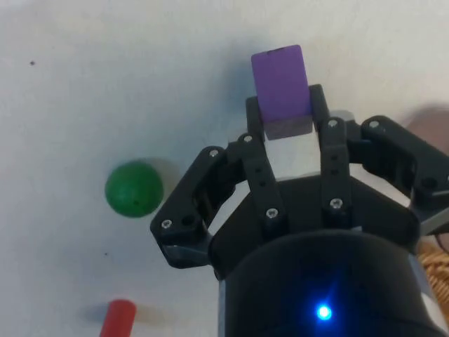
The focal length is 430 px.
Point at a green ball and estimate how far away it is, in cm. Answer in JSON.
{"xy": [133, 189], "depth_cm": 31.1}
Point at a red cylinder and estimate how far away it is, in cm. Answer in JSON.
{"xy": [117, 326], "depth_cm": 41.2}
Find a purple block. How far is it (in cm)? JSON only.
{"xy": [278, 68], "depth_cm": 22.3}
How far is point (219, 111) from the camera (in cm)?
31.3
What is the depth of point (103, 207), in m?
0.369
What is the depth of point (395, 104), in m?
0.308
